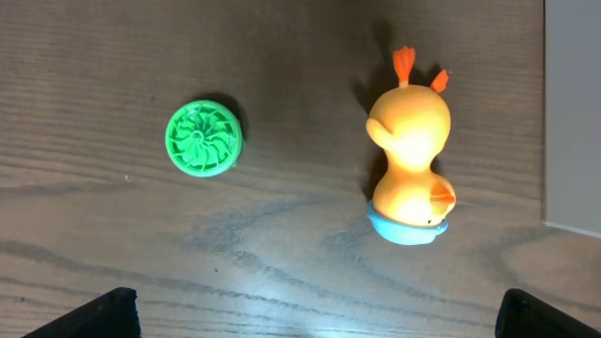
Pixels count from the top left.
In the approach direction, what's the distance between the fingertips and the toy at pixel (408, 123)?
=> Approx. 15 centimetres.
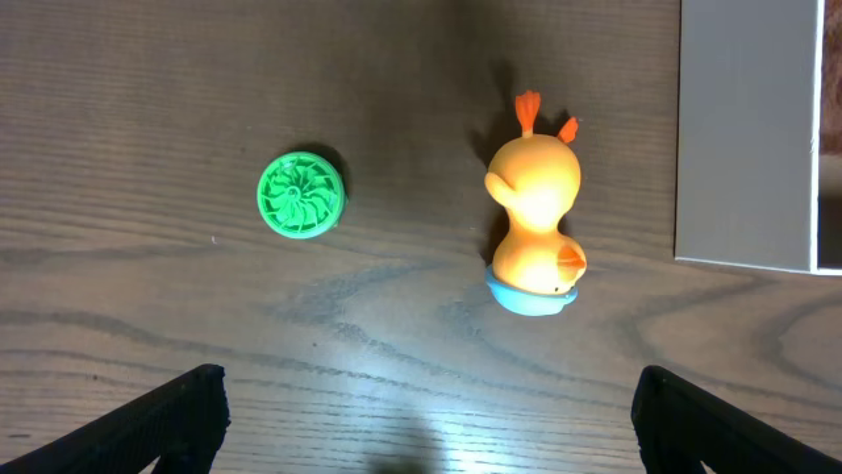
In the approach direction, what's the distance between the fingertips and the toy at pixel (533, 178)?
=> Approx. 15 centimetres.
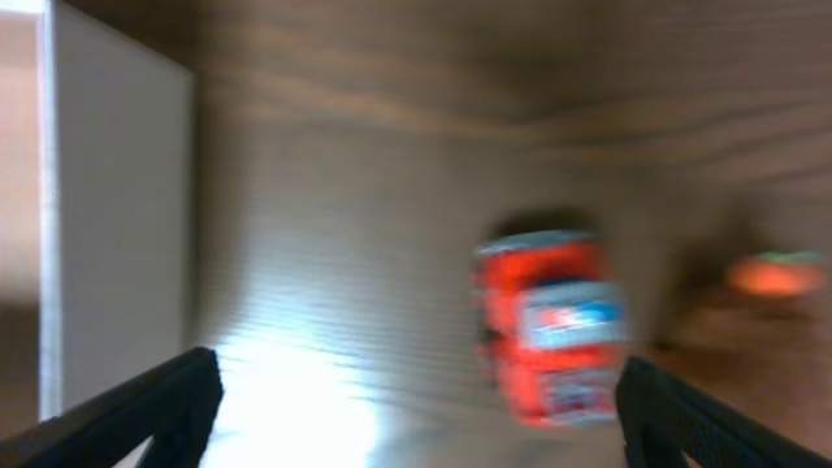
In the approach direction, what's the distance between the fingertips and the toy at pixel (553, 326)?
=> Approx. 9 centimetres.
